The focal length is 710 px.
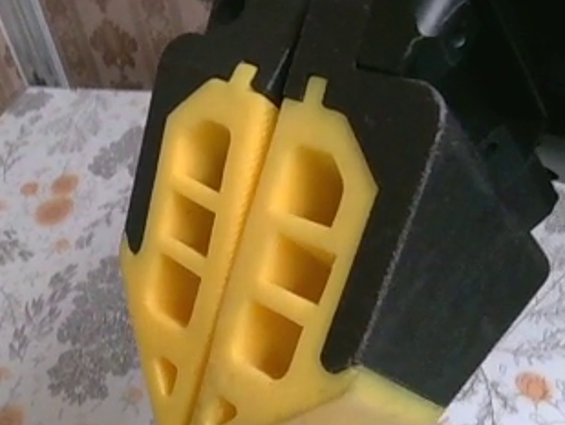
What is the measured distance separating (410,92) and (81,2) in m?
0.846

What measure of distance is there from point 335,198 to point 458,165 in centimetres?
2.0

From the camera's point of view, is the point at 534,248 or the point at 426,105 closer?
the point at 426,105

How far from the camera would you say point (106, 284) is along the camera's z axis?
589mm

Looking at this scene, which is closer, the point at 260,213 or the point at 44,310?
the point at 260,213

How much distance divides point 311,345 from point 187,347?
0.025 metres

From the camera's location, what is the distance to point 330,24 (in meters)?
0.100

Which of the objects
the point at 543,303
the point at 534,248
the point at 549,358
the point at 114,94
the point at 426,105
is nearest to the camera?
the point at 426,105

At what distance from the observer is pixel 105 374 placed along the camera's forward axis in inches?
20.33

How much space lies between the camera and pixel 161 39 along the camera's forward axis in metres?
0.856

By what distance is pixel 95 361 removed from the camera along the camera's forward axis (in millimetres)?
527

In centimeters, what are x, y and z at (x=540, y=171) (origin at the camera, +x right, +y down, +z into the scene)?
(4.3, -0.7, 12.8)

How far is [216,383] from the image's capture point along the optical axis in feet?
0.360

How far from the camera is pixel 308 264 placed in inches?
4.17

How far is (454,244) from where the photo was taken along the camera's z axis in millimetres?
100

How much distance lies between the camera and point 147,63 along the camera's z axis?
0.887 meters

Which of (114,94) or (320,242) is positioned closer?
(320,242)

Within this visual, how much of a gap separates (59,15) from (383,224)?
879 millimetres

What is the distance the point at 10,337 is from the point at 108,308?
0.084 metres

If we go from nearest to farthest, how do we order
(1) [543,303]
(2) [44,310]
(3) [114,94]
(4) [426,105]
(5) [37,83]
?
(4) [426,105] < (1) [543,303] < (2) [44,310] < (3) [114,94] < (5) [37,83]

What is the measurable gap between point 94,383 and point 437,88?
1.531 feet

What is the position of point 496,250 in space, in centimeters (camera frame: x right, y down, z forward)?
(3.2, 0.6, 11.1)

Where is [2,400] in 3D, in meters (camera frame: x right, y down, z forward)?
(-0.210, 0.141, 0.508)
